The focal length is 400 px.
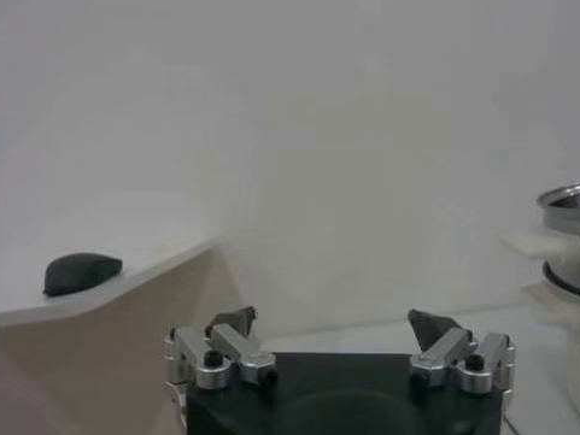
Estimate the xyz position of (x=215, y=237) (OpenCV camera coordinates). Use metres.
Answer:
(-0.139, 0.039, 0.760)

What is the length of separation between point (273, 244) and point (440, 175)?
0.318 metres

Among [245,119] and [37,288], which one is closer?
[37,288]

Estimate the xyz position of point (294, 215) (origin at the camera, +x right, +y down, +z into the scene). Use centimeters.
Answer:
(1.0, -0.4, 71.5)

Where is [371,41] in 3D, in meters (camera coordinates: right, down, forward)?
(0.133, -0.285, 0.634)

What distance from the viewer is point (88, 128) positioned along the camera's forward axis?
0.778 metres

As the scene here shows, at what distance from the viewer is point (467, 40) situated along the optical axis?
600mm

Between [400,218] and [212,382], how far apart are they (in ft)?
1.874

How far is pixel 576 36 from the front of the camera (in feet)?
1.847

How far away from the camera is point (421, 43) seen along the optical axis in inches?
24.29

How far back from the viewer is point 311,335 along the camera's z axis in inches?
28.54

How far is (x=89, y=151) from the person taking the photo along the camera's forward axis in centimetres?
78.6

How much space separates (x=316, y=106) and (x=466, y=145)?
0.256 m

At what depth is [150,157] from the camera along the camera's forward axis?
2.493 feet

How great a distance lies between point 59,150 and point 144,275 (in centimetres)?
40.8

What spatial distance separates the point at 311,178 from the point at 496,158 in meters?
0.307

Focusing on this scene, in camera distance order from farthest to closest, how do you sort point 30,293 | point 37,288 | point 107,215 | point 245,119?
point 107,215, point 245,119, point 37,288, point 30,293

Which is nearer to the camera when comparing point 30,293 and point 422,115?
point 30,293

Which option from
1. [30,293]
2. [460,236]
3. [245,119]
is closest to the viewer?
[30,293]

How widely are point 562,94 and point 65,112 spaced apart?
34.29 inches

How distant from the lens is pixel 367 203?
2.236 feet

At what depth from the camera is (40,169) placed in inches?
32.19

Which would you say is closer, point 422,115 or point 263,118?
point 422,115
